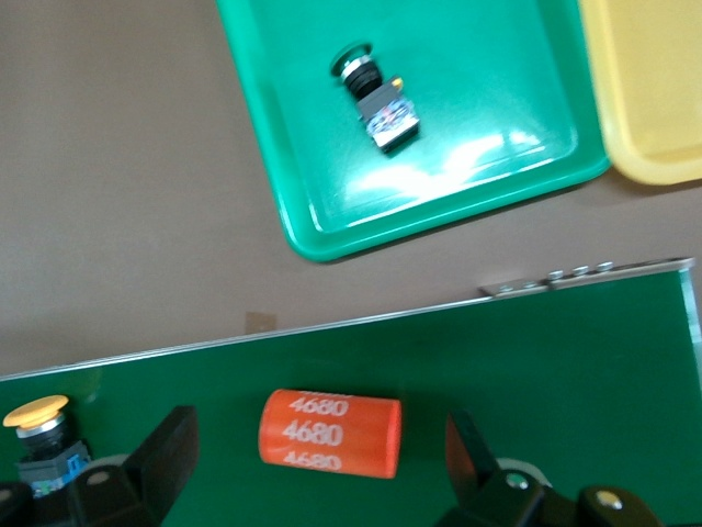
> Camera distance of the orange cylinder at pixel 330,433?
24.9 cm
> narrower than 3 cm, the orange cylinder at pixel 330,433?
no
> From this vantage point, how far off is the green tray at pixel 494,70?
32.2 cm
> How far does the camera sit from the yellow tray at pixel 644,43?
30.0 cm
